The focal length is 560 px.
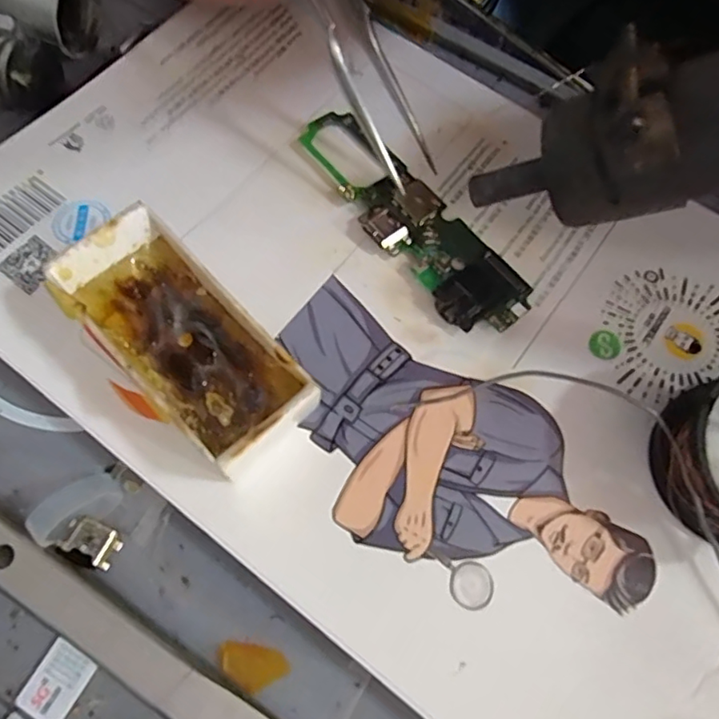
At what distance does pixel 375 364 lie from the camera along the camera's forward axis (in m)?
0.111

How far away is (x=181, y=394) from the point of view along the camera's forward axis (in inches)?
3.80

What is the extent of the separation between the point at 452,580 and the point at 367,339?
0.047 metres

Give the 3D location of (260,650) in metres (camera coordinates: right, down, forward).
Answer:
(-0.018, 0.053, 0.101)

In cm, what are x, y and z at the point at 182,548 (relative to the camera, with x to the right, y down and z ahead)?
(-3.4, 3.6, 10.7)

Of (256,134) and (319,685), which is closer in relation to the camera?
(319,685)

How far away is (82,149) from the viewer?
12.7 centimetres

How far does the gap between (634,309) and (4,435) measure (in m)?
0.131

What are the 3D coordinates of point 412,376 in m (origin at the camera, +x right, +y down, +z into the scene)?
(0.011, 0.003, 0.111)

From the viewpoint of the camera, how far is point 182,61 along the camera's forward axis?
13.9cm

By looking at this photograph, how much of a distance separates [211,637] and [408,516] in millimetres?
42

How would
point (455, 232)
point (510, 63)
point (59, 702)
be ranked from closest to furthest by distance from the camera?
point (59, 702), point (455, 232), point (510, 63)

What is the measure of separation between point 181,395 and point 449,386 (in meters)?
0.050

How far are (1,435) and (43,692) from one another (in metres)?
0.049

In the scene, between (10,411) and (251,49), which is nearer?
(10,411)

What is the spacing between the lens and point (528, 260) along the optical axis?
0.120 m

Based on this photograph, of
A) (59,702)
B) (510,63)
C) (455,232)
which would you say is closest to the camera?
(59,702)

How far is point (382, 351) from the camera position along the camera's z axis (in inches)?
4.41

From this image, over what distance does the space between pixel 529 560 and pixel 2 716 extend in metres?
0.095

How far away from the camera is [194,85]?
136mm

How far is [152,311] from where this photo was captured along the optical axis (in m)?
0.102

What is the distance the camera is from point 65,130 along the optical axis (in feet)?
0.424

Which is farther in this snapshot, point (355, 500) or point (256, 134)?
point (256, 134)
